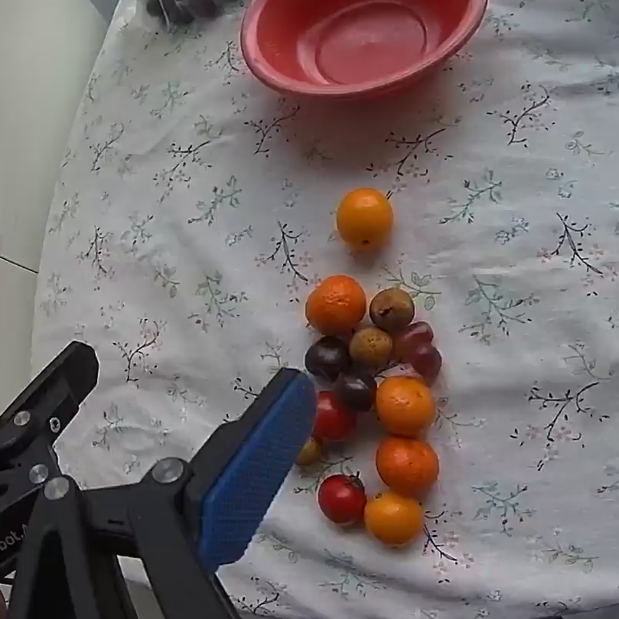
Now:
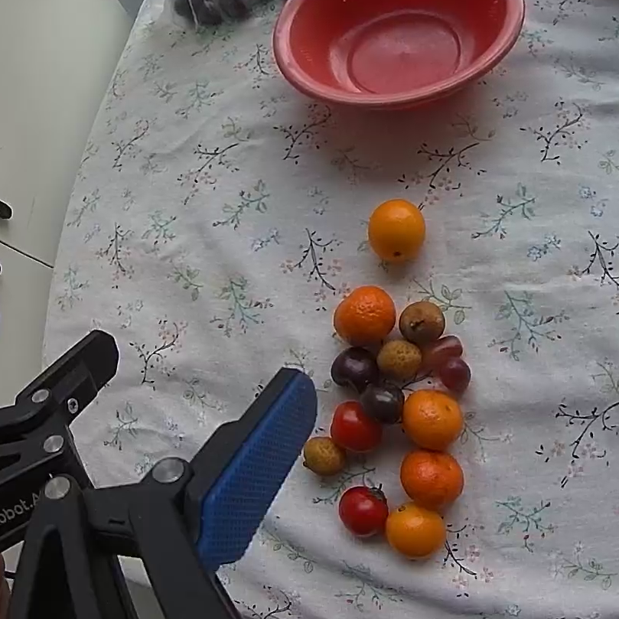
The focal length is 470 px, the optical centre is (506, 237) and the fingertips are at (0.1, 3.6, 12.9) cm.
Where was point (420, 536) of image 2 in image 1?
[398, 523]
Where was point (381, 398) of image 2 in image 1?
[353, 385]
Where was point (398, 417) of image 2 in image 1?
[370, 404]
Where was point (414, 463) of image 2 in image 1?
[388, 449]
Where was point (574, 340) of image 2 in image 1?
[544, 322]
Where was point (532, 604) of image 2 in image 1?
[513, 588]
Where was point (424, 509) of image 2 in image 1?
[401, 496]
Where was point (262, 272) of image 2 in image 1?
[236, 267]
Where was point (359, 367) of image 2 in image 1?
[331, 356]
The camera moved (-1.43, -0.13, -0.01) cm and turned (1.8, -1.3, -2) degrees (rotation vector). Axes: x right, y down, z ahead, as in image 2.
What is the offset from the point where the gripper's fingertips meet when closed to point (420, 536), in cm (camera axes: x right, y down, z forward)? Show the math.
Same point in image 1: (398, 523)
Lens distortion: too large to triangulate
Estimated depth ≈ 22.8 cm
Right of the camera ≈ -4.9 cm
Down from the camera ≈ 17.2 cm
From the fingertips = (right, down, depth) − fingertips = (-4.9, 17.2, 22.8) − (0.1, 3.6, 12.9) = (-5.0, 13.6, 9.9) cm
Would the fingertips close on that exact spot? no
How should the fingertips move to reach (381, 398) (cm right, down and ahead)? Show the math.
Same point in image 1: (353, 385)
Lens distortion: too large to triangulate
Estimated depth ≈ 24.9 cm
Right of the camera ≈ -7.1 cm
Down from the camera ≈ 9.1 cm
From the fingertips = (right, down, depth) − fingertips = (-7.1, 9.1, 24.9) − (0.1, 3.6, 12.9) = (-7.2, 5.5, 12.0) cm
Would the fingertips close on that exact spot? no
